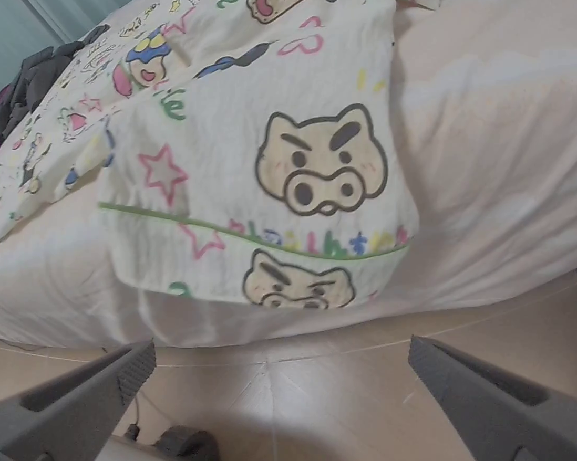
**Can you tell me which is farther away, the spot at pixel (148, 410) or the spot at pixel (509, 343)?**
The spot at pixel (148, 410)

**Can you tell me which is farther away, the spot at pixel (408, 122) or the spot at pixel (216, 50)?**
The spot at pixel (216, 50)

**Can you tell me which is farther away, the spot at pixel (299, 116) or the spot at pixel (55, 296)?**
The spot at pixel (55, 296)

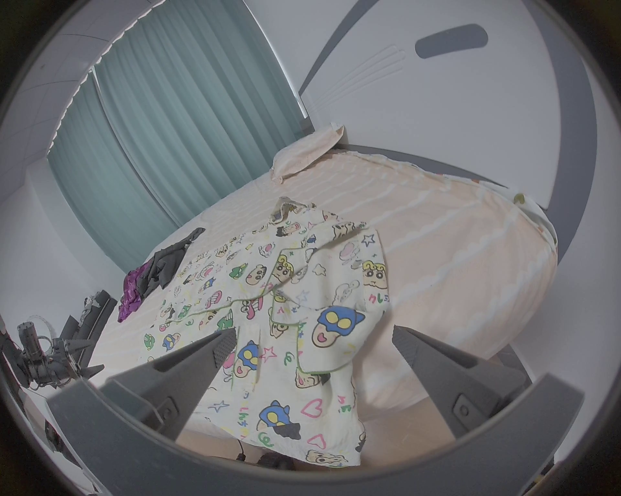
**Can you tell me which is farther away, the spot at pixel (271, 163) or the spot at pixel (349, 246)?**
The spot at pixel (271, 163)

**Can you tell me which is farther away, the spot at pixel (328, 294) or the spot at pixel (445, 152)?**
The spot at pixel (445, 152)

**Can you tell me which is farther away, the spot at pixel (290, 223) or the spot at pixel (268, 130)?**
The spot at pixel (268, 130)

